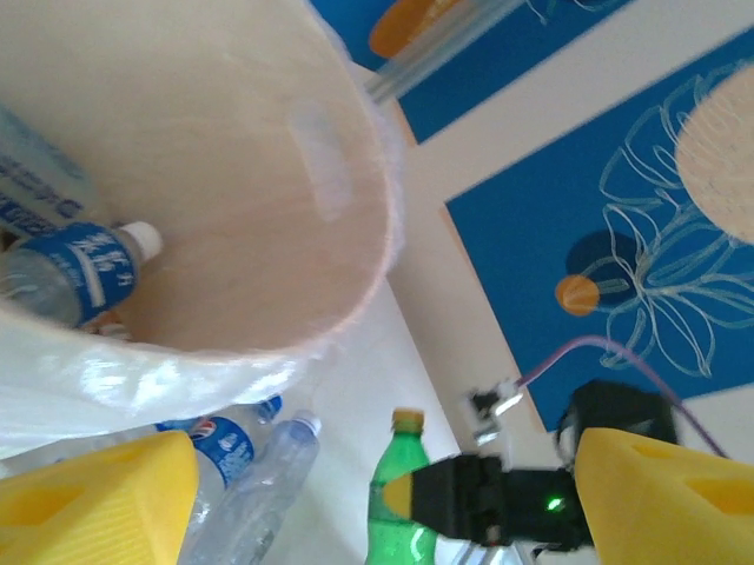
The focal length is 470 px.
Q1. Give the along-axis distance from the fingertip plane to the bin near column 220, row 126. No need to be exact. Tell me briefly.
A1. 27 centimetres more.

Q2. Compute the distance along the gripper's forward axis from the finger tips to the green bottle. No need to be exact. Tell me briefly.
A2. That'd be 18 centimetres.

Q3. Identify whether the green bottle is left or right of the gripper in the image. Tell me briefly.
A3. It's right for the green bottle.

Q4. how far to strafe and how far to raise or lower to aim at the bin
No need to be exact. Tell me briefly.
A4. 11 centimetres to the left and 3 centimetres up, roughly.

